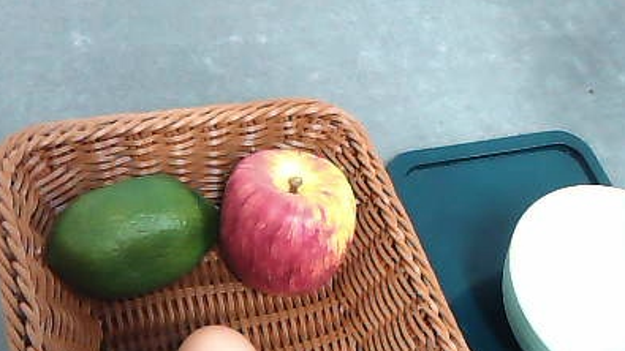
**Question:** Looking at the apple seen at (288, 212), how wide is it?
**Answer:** The apple seen at (288, 212) has a width of 6.7cm.

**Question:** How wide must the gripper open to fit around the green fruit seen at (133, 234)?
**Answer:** A gripper closing on the green fruit seen at (133, 234) needs an opening of about 5.5cm.

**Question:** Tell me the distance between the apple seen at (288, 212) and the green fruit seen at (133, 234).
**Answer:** From the apple seen at (288, 212) to the green fruit seen at (133, 234) it is 7.5cm.

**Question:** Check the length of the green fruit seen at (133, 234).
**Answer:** A ruler laid along the green fruit seen at (133, 234) would read about 8.3cm.

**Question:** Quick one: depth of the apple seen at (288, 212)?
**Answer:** The apple seen at (288, 212) appears at a camera distance of 34.8cm.

